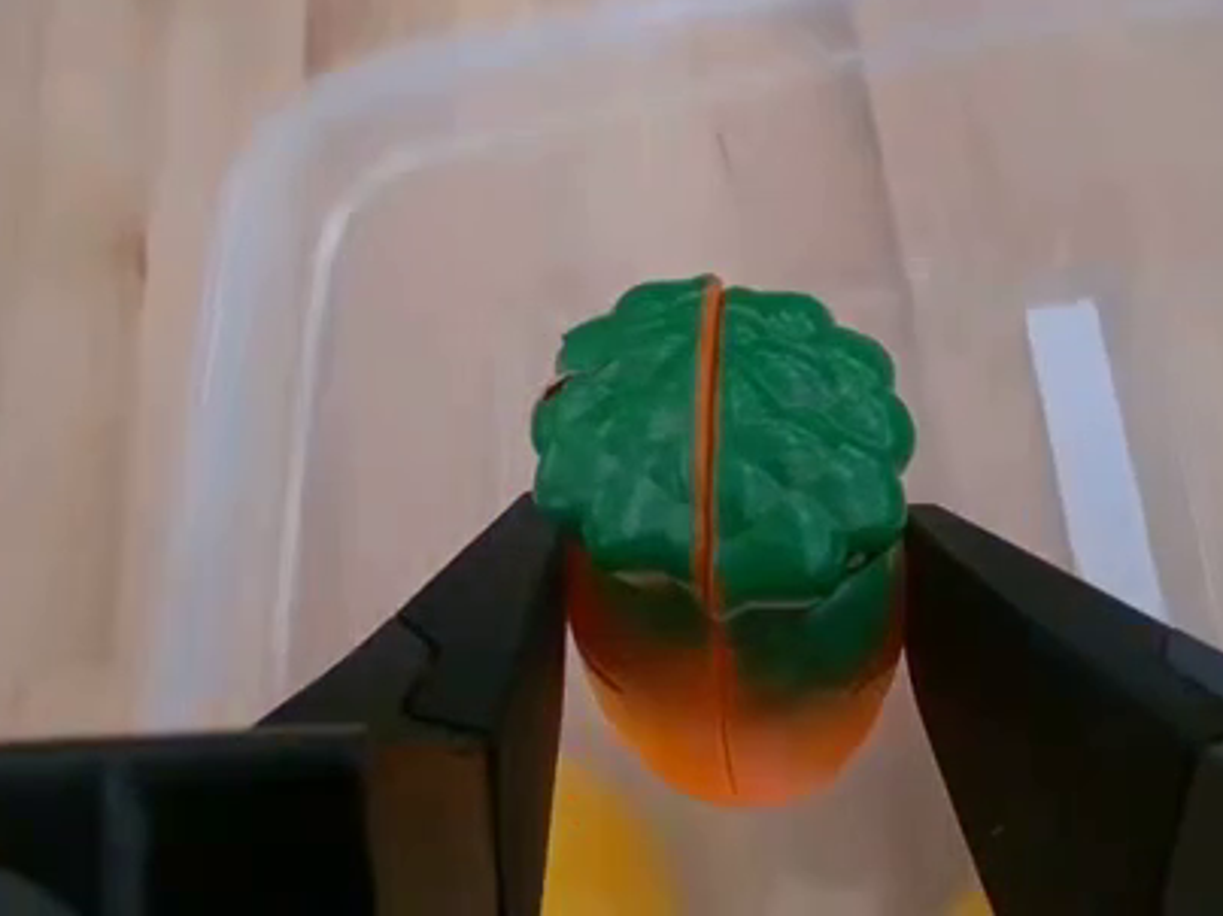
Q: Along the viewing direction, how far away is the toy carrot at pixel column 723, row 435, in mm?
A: 87 mm.
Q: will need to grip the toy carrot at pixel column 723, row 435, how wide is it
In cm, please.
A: About 2.9 cm.
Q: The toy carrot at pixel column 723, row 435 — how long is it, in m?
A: Maybe 0.051 m.
